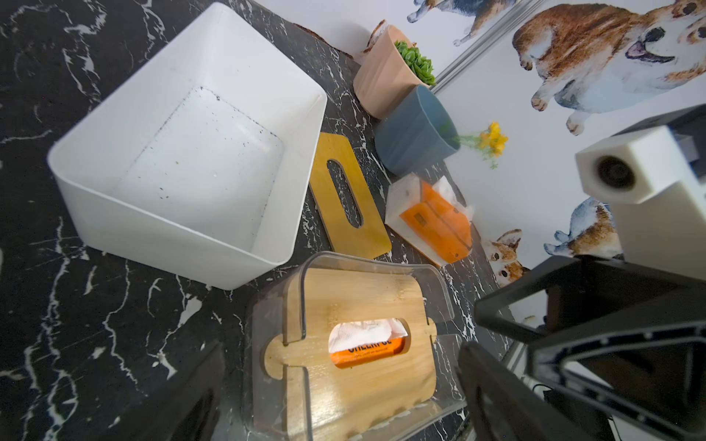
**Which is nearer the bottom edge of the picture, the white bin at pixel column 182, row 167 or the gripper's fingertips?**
The gripper's fingertips are closer to the bottom edge than the white bin at pixel column 182, row 167.

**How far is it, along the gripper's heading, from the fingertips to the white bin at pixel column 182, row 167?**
170 millimeters along the approach axis.

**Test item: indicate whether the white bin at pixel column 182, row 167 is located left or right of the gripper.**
Left, that's it.

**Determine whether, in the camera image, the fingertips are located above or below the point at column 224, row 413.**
The fingertips appear above the point at column 224, row 413 in the camera image.

